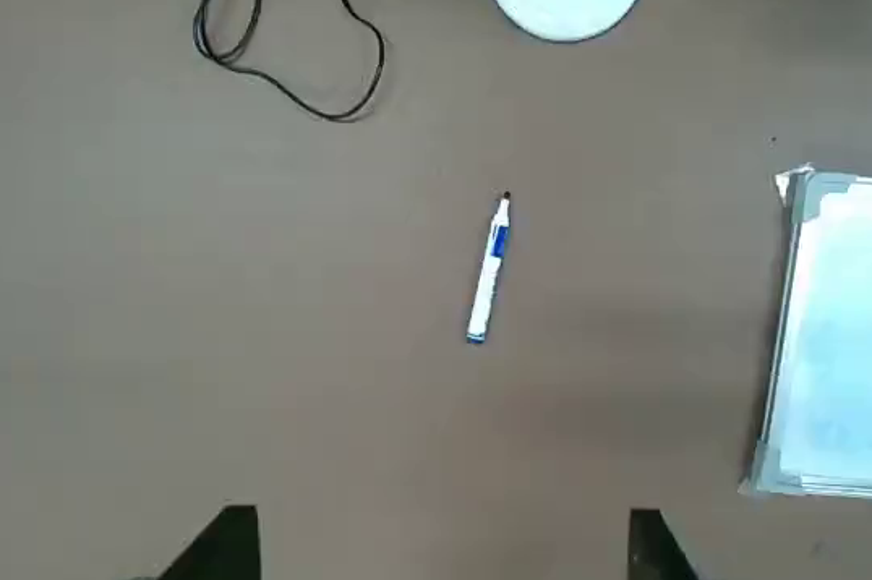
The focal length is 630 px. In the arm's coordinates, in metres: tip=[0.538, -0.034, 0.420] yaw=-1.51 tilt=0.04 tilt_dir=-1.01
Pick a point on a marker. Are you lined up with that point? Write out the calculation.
Marker: at (501, 222)
Where the gripper would land: (464, 319)
Offset right in the picture ≈ 0.033 m
Offset up in the picture ≈ 0.086 m
Picture right, in the arm's axes = (cos(yaw), sin(yaw)) = (cos(-1.51), sin(-1.51)) = (0.061, -0.998)
Picture up, in the arm's axes = (-sin(yaw), cos(yaw)) = (0.998, 0.061)
Move = offset right × picture right + offset up × picture up = 0.033 × (0.061, -0.998) + 0.086 × (0.998, 0.061) = (0.088, -0.028) m
Target = tip + move = (0.538, -0.034) + (0.088, -0.028) = (0.626, -0.062) m
Distance to move = √(0.088² + (-0.028)²) = 0.092 m
Lined up (within 0.02 m)? 0.092 ≥ 0.02, so no
